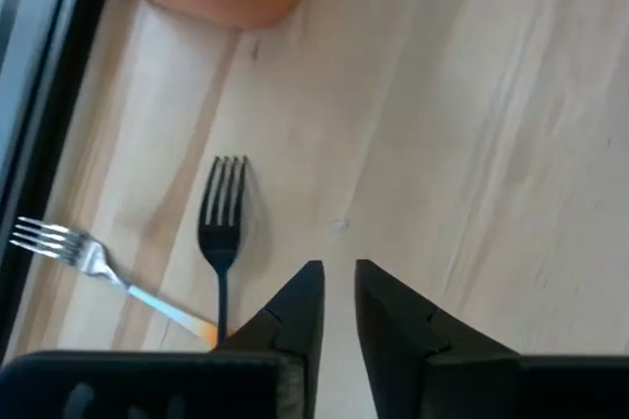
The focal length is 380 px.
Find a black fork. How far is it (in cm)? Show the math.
Pixel: (219, 221)
Edge pixels: (201, 248), (237, 251)
Apparent size = sqrt((237 - 201)^2 + (251 - 248)^2) = 36 px
Real size: about 1.9 cm
Depth = focal length * real size / apparent size = 380 * 1.9 / 36 = 20.1 cm
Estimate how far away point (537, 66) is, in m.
0.167
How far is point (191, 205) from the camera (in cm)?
20.8
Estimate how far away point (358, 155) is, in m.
0.186
